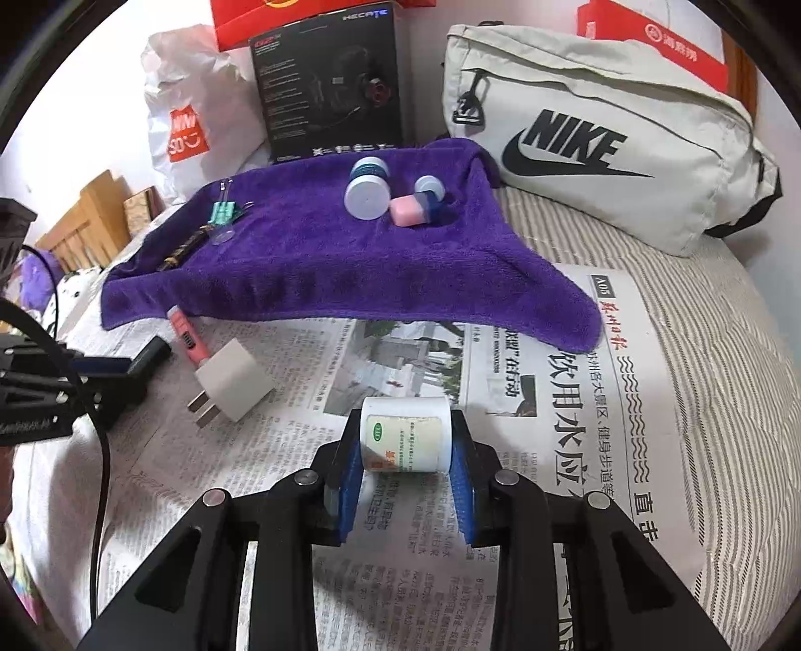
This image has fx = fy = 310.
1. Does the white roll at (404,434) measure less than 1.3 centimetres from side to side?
no
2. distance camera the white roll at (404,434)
10.0 centimetres
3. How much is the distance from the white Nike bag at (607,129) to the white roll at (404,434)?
28.3 centimetres
